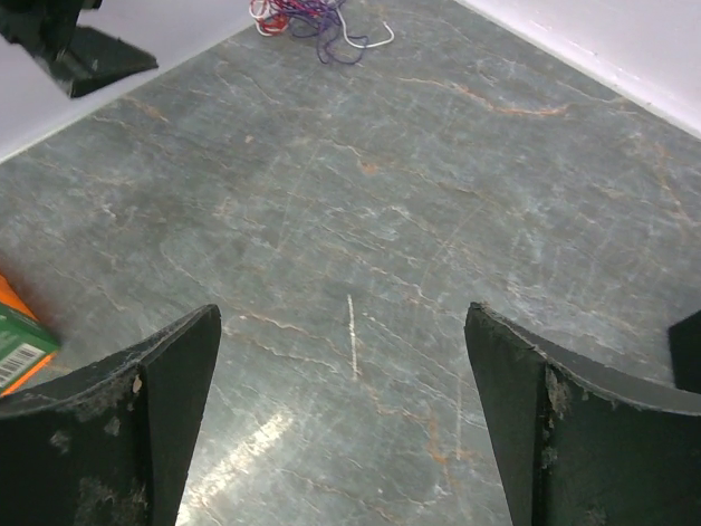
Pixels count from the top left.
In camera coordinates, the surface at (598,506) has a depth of 75 mm.
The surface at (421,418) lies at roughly 310 mm from the camera.
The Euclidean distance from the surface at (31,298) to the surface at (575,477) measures 416 mm.
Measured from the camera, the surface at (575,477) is 82 mm away.
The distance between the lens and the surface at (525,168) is 415 mm.
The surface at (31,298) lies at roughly 359 mm from the camera.
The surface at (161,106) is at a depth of 464 mm.
